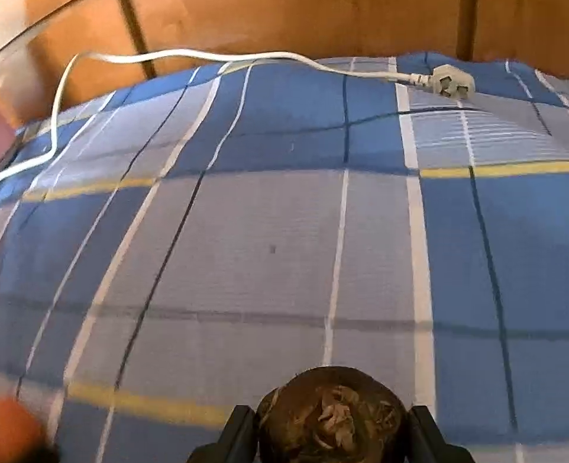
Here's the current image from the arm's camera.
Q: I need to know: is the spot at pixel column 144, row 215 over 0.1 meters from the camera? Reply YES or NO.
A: YES
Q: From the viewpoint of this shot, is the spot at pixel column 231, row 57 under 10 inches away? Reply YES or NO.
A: NO
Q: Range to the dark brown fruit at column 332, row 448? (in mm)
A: ~84 millimeters
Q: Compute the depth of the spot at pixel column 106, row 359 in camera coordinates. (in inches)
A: ~6.2 inches
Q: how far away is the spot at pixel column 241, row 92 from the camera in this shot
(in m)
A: ~0.315 meters
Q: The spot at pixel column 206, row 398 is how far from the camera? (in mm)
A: ~135 millimeters
